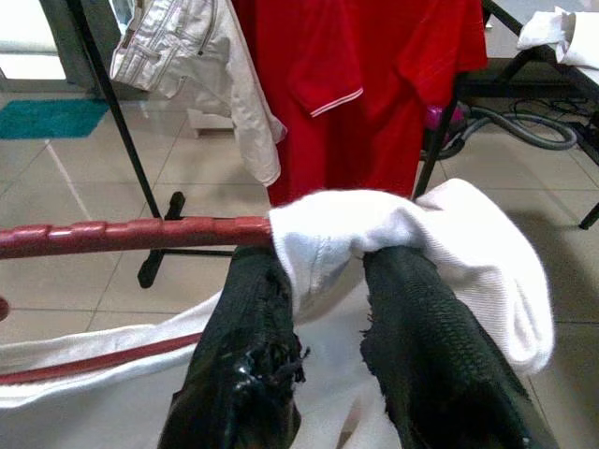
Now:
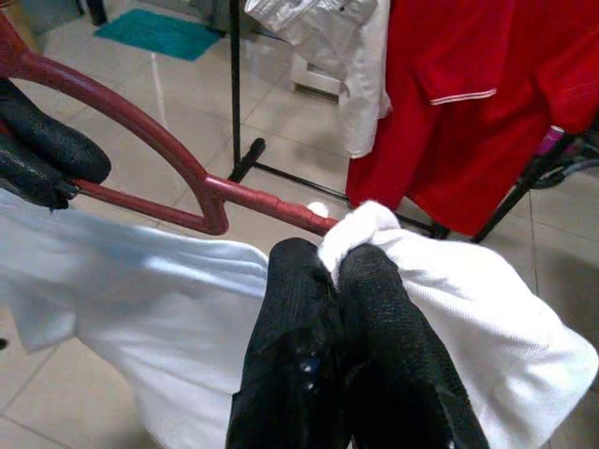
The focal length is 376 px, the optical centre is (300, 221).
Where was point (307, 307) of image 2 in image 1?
on the gripper
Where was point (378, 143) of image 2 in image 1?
[286, 165]
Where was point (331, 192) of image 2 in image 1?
hidden
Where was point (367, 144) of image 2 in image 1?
[273, 170]
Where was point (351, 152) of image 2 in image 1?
[262, 181]
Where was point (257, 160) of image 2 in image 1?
[181, 213]
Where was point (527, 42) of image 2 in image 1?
[378, 39]
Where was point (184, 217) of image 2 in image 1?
moved
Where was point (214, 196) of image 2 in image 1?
moved
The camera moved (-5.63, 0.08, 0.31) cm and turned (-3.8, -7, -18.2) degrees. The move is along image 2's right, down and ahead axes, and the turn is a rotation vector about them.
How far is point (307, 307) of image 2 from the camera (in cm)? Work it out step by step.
Same point in image 1: it moves with the camera, so can't triangulate
Depth by eye ≈ 6.5 cm
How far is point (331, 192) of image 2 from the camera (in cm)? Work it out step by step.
Same point in image 1: hidden, so can't triangulate
Depth by eye ≈ 114.2 cm
